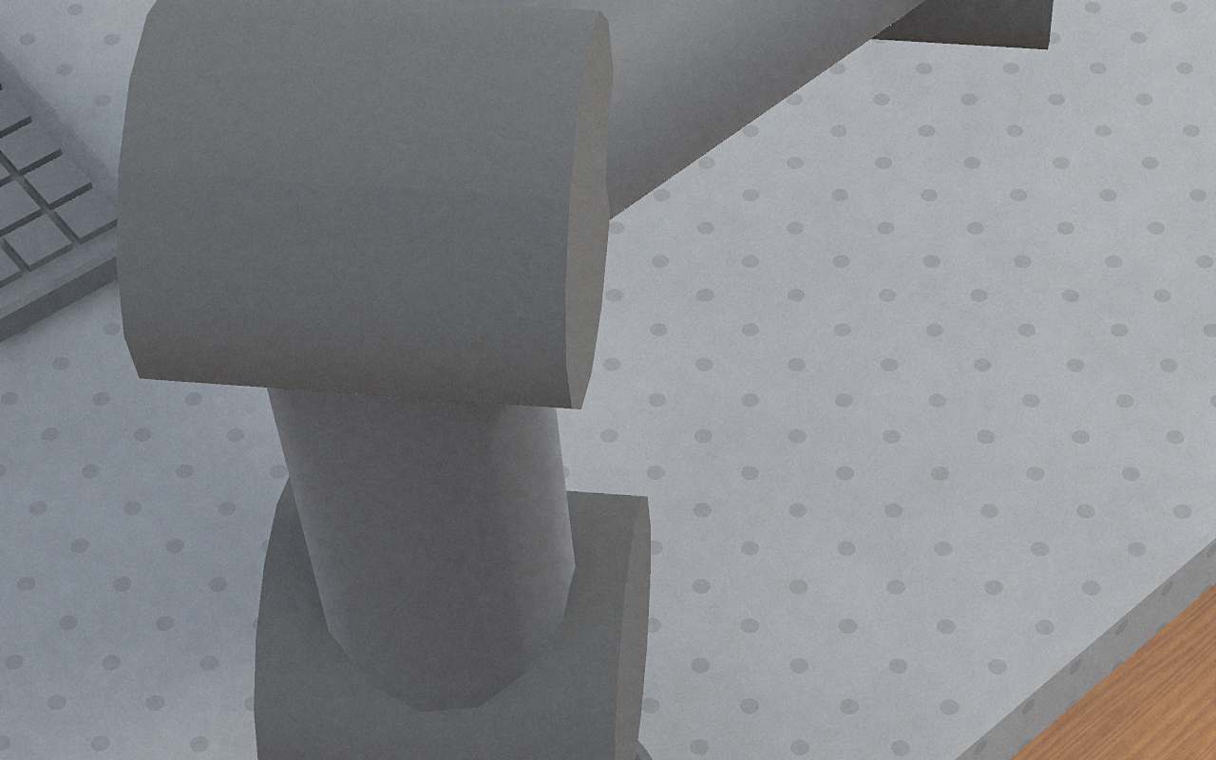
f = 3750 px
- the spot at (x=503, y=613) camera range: 88.7 centimeters.
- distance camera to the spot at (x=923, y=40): 99.2 centimeters.
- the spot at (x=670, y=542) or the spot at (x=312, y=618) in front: The spot at (x=312, y=618).
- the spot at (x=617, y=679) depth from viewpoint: 91.6 centimeters.
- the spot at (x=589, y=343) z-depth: 79.1 centimeters.
